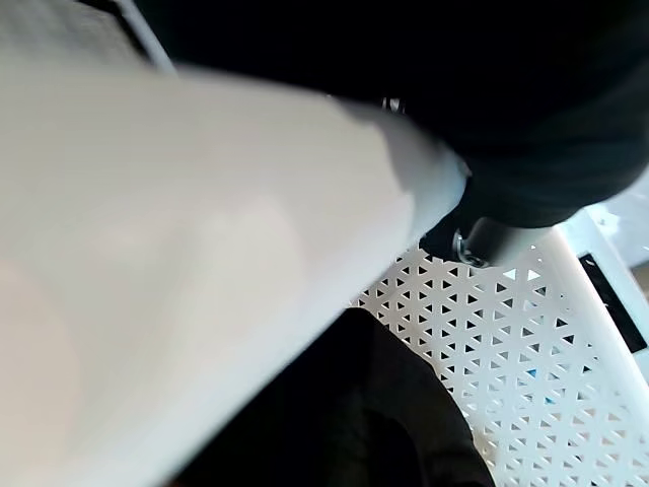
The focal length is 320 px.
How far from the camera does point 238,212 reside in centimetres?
4.7

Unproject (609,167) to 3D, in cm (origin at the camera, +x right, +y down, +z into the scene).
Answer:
(5.5, -1.9, 6.3)

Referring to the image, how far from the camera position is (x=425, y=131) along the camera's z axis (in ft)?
0.219

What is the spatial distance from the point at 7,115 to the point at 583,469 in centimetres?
30.0

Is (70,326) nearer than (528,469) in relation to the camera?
Yes

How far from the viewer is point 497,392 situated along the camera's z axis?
8.58 inches

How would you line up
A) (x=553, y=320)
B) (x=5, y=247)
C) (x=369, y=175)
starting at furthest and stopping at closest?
(x=553, y=320), (x=369, y=175), (x=5, y=247)

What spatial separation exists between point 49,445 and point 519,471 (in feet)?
0.918

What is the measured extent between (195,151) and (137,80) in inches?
0.40

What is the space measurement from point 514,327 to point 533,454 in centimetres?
9.5

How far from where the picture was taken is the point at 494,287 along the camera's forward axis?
0.656 feet

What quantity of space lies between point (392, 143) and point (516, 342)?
0.620ft

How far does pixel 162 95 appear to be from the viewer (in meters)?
0.041

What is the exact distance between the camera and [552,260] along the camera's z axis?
0.585 feet

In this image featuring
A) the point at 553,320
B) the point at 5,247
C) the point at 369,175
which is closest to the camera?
the point at 5,247

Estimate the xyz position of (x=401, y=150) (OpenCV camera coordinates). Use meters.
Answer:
(0.014, -0.022, 0.064)

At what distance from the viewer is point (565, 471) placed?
0.208 m

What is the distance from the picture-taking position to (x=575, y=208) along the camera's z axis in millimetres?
77

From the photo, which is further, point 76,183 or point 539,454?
point 539,454

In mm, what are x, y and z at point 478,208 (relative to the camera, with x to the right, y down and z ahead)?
(40, -14, 86)

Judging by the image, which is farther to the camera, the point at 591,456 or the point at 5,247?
the point at 591,456

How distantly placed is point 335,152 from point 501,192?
0.045 meters

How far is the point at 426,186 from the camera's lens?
71 millimetres
